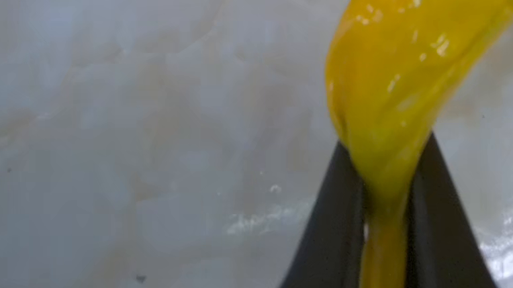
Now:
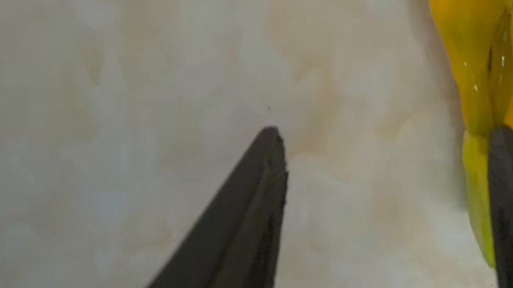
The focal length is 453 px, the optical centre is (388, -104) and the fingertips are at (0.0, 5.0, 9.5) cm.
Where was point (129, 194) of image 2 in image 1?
[78, 7]
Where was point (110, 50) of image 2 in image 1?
out of view
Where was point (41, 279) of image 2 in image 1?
out of view
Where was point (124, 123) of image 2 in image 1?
out of view
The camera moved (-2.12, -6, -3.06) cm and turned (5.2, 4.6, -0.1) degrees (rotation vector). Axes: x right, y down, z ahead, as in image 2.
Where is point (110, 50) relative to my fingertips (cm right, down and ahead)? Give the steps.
Match in image 1: out of view, so can't triangulate
Estimated depth ≈ 19.6 cm
Right of the camera ≈ -12.1 cm
Down from the camera ≈ 6.2 cm
Offset = (right, down, depth) − fingertips = (-12.1, 6.2, 19.6) − (0.0, 5.0, 9.5) = (-12.1, 1.2, 10.1) cm
Would the fingertips close on that exact spot? no
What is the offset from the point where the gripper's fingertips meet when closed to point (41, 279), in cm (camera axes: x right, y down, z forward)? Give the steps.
Match in image 1: out of view, so can't triangulate
Estimated depth ≈ 17.2 cm
Right of the camera ≈ -13.2 cm
Down from the camera ≈ 13.7 cm
Offset = (right, down, depth) − fingertips = (-13.2, 13.7, 17.2) − (0.0, 5.0, 9.5) = (-13.2, 8.7, 7.7) cm
Would the fingertips close on that exact spot? no
